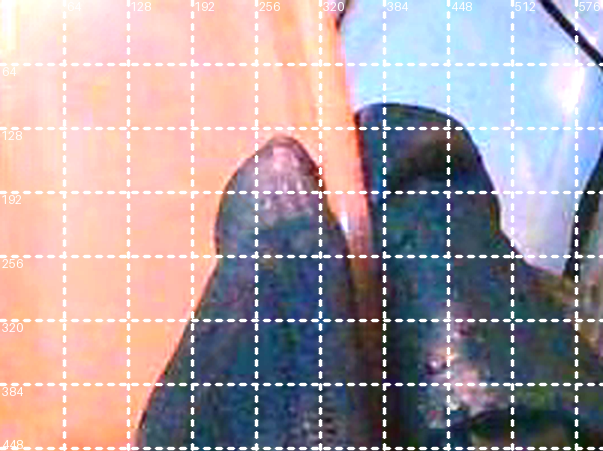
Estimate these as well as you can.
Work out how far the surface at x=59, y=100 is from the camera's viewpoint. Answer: That's 19.5cm.
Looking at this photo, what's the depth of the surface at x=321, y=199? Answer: Approximately 8.2cm.
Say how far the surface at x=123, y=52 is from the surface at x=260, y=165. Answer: 9.0cm or so.
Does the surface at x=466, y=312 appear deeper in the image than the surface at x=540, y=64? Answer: No
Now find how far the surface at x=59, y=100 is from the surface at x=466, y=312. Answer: Roughly 14.7cm.
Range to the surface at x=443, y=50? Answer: It's roughly 58.9cm from the lens.
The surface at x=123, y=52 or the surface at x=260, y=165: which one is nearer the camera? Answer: The nearer one is the surface at x=260, y=165.
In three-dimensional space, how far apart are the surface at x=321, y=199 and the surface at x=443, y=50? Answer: My estimate is 52.7cm.
